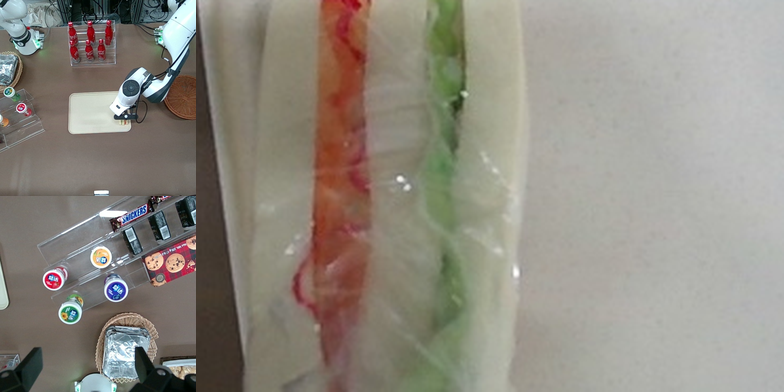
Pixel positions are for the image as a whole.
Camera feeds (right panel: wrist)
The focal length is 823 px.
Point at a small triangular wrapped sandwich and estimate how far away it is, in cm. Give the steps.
Position in the image: (385, 268)
Edges: (250, 285), (519, 302)
Span in pixels = √((519 − 250)² + (302 − 285)²) = 270 px
True span ≈ 4.5 cm
Distance = focal length × true span ÷ span in pixels = 823 × 4.5 ÷ 270 = 13.7 cm
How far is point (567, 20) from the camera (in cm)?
19.9
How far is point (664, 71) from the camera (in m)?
0.202
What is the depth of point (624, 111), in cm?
20.4
